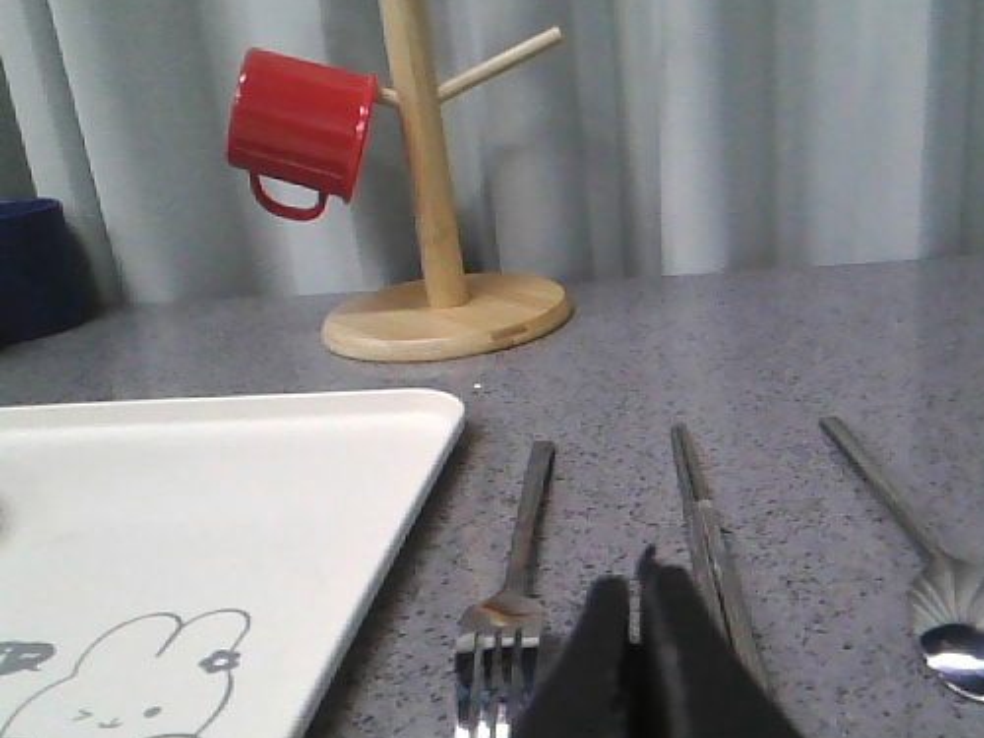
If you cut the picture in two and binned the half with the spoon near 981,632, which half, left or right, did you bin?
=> right
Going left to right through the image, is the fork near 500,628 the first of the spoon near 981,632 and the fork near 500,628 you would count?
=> yes
